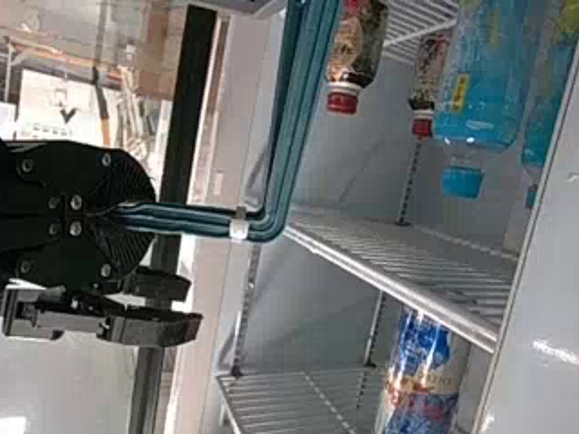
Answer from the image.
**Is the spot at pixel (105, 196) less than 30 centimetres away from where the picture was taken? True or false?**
True

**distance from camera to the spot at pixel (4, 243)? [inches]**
About 4.5 inches

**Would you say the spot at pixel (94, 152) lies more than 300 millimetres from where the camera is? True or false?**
False

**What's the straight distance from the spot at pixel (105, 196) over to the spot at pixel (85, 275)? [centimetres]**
About 3.3 centimetres

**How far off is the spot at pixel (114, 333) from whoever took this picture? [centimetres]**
About 23.7 centimetres

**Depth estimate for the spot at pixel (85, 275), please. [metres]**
About 0.154 metres

